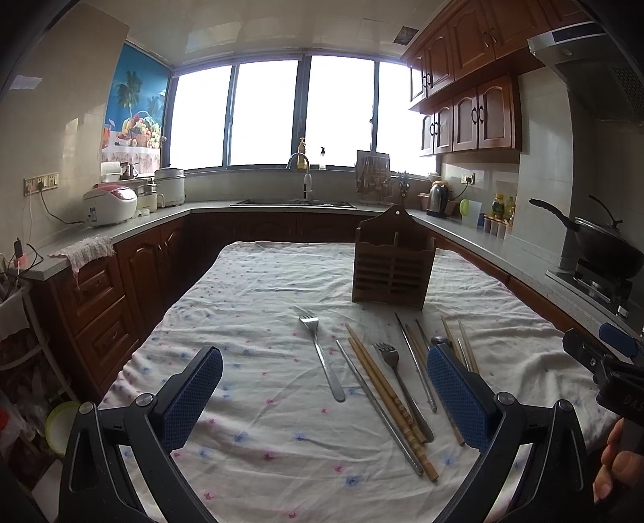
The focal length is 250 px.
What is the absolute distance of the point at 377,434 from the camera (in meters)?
0.223

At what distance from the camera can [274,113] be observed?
2013mm

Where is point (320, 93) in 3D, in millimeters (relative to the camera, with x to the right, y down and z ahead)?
(-45, -1779, 1953)

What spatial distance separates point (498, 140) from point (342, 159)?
1.538m

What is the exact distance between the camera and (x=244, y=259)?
70.3 cm

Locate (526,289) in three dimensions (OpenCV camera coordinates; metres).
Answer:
(0.578, 0.043, 0.540)

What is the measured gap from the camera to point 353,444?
0.210 metres

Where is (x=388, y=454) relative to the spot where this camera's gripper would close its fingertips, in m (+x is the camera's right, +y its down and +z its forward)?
(0.064, 0.147, 0.066)

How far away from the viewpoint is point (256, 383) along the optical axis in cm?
28.5

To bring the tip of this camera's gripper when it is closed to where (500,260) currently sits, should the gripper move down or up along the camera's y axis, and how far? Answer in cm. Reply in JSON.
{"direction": "up", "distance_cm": 8.1}

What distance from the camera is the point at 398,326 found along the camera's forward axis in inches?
16.69

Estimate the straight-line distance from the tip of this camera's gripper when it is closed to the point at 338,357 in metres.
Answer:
0.229

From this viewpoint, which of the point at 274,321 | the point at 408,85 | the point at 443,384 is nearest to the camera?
the point at 443,384

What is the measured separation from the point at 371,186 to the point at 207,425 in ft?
6.852

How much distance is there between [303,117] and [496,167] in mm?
1760

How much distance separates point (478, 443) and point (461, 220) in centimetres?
196.5

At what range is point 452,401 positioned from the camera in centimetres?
7.8

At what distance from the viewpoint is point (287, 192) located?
84.30 inches

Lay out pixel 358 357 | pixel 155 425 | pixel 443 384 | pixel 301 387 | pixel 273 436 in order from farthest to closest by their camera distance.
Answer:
1. pixel 358 357
2. pixel 301 387
3. pixel 273 436
4. pixel 443 384
5. pixel 155 425

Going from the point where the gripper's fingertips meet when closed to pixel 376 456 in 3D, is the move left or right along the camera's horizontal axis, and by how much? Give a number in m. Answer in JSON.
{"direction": "right", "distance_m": 0.052}

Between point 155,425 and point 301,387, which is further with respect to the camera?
point 301,387

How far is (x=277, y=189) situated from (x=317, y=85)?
116.0 centimetres

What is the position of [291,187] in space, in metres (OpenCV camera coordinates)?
(-0.309, -0.789, 2.125)

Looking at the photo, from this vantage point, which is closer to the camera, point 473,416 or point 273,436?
point 473,416

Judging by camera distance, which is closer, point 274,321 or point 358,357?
point 358,357

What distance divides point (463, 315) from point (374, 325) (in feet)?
0.674

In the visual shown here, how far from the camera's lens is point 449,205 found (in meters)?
1.842
